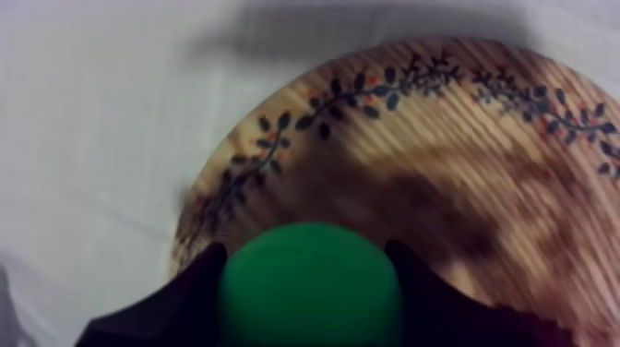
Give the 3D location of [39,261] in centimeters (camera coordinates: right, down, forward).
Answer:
(-25.0, 7.7, 24.1)

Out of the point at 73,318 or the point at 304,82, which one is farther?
the point at 73,318

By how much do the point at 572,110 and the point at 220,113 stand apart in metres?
0.17

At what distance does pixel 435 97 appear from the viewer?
0.15 m

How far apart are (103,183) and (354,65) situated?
0.17 meters

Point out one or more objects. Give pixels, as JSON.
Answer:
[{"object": "green pear", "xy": [309, 290]}]

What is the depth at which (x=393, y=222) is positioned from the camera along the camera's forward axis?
0.547ft

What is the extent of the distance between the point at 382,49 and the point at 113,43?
0.17 meters

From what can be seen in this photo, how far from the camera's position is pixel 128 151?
0.648ft

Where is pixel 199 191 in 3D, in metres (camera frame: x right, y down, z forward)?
(-0.064, 0.009, 0.183)

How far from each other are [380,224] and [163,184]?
0.12m

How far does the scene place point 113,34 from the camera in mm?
191

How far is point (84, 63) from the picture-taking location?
0.654 ft

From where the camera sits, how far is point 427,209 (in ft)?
0.53

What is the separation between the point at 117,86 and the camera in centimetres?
19.4

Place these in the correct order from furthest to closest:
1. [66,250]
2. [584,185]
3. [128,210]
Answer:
[66,250] → [128,210] → [584,185]

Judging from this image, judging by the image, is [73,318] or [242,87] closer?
[242,87]

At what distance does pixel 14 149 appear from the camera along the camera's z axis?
0.765 feet
